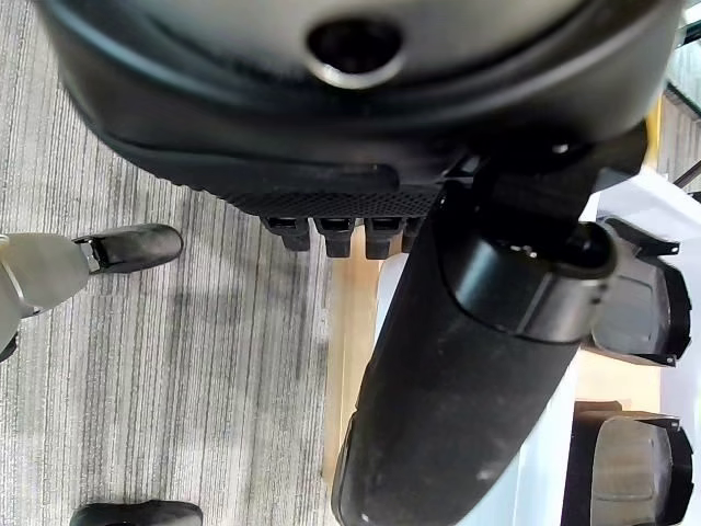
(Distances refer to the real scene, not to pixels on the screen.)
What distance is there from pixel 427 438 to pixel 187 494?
0.668 m

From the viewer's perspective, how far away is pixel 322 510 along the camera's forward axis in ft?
2.142

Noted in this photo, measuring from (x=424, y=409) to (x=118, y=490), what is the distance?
0.684 metres

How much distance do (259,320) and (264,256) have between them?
0.112 metres

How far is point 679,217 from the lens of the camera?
294mm

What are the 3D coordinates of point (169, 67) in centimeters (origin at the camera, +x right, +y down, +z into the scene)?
(-2.7, -2.8, 4.5)

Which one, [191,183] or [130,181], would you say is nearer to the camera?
[191,183]

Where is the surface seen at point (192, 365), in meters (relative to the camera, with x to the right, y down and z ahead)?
(-0.287, 0.147, 0.552)

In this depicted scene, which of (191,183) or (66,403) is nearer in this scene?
(191,183)

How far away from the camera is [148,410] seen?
0.533m

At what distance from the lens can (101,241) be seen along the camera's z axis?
48.7 centimetres

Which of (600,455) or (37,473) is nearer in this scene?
(600,455)

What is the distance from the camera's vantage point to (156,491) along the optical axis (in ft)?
1.771

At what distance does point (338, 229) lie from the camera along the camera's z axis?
16.6 cm

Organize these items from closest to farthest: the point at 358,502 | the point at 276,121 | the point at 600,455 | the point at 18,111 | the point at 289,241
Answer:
the point at 276,121, the point at 358,502, the point at 289,241, the point at 600,455, the point at 18,111

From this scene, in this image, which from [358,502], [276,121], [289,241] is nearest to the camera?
[276,121]

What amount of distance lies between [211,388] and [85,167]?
39.0 centimetres

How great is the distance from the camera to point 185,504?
55.2cm

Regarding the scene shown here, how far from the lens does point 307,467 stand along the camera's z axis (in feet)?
2.082

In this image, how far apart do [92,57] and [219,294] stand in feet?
1.840

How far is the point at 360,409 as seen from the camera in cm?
7.4

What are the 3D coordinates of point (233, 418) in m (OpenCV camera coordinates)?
(-0.228, 0.244, 0.578)

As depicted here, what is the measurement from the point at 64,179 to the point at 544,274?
65.4 centimetres
